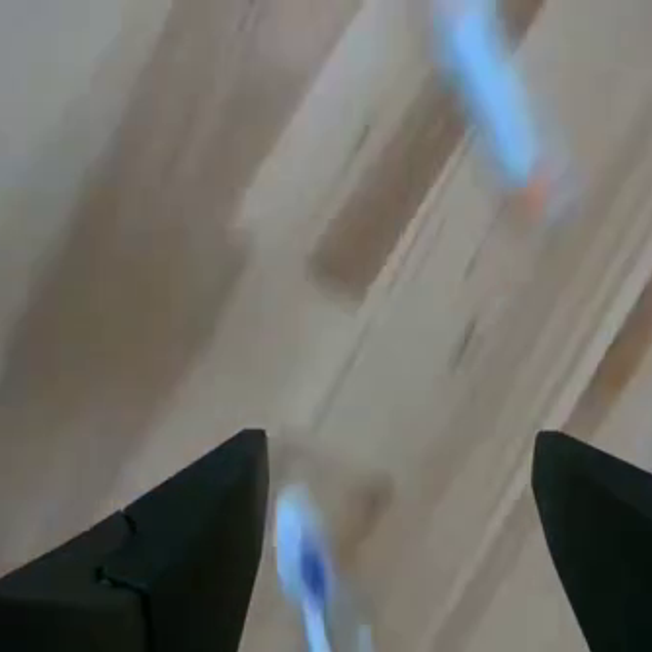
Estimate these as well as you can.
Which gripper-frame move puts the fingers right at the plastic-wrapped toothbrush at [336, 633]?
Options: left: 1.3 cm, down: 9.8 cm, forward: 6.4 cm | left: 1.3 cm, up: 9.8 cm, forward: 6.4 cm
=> left: 1.3 cm, down: 9.8 cm, forward: 6.4 cm
